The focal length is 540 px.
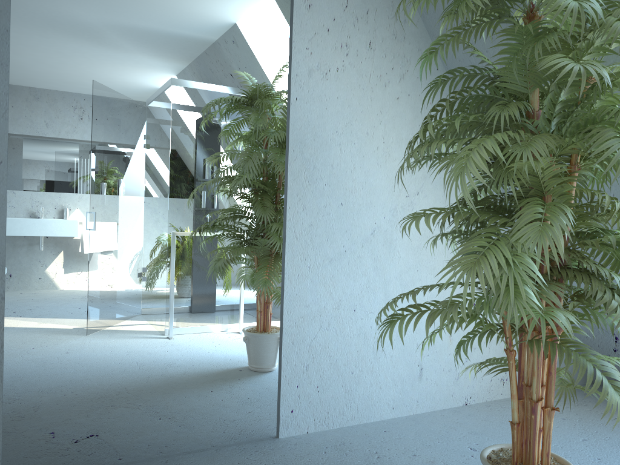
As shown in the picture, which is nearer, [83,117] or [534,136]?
[534,136]

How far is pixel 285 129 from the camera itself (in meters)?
2.41

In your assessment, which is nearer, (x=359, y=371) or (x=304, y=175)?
(x=304, y=175)

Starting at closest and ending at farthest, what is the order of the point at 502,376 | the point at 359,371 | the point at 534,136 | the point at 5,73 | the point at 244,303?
the point at 534,136 < the point at 5,73 < the point at 244,303 < the point at 359,371 < the point at 502,376

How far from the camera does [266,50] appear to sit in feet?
7.73

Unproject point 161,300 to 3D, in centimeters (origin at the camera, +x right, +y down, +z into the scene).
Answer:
(-60, 27, 218)

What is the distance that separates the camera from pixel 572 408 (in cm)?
299

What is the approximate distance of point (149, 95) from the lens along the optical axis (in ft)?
7.00

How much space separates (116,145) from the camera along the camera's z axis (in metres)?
2.08

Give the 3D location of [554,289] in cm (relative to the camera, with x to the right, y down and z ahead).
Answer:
(66, 15, 145)

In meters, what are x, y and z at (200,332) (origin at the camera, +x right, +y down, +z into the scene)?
(-0.46, 0.42, 2.27)

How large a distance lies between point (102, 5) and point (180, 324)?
1.28m

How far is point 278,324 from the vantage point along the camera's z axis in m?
2.44

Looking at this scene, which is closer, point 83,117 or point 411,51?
point 83,117

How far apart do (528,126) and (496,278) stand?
55cm

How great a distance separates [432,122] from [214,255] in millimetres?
1124

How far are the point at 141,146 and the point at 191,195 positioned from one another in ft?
0.90

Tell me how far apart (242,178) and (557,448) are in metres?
1.87

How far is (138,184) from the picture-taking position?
212 centimetres

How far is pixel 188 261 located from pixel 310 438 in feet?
3.25

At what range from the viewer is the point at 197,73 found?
2.22m

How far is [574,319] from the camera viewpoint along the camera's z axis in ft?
4.52

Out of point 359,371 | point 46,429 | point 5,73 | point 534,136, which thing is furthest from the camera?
point 359,371
